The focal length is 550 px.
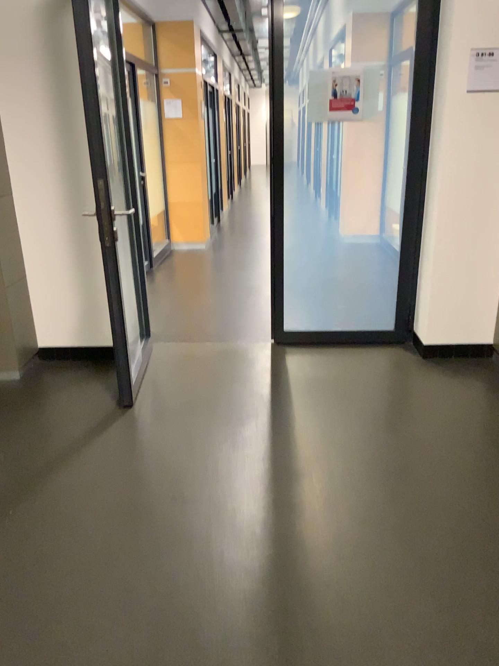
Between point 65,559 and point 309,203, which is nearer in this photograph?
point 65,559

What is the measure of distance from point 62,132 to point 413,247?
7.46 ft

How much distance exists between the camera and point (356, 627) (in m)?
1.66

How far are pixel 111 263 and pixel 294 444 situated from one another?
1.26 m

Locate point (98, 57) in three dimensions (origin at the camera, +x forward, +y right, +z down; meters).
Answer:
(2.45, -0.67, -1.19)

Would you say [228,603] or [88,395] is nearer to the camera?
[228,603]

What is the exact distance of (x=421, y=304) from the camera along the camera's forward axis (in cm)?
357

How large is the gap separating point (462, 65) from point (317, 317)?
5.74 feet

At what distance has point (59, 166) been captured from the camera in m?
3.24

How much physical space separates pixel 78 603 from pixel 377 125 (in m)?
2.96

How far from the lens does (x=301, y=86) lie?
3.33 metres

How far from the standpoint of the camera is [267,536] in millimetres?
2055

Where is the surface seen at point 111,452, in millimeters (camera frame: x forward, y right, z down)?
(2629, -652, 605)

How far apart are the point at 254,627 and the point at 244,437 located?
44.6 inches

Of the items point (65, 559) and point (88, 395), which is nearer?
point (65, 559)

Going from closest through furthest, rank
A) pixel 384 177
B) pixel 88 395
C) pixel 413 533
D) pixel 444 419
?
1. pixel 413 533
2. pixel 444 419
3. pixel 88 395
4. pixel 384 177

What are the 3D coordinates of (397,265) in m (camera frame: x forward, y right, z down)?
(3.66, 0.99, -0.40)

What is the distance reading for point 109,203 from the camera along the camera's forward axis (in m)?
2.67

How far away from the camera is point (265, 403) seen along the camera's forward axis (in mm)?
3098

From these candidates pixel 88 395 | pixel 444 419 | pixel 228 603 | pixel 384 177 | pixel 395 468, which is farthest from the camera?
pixel 384 177

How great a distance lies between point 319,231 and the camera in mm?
3586

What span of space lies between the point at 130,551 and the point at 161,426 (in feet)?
3.00

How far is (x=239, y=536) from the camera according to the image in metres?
2.06
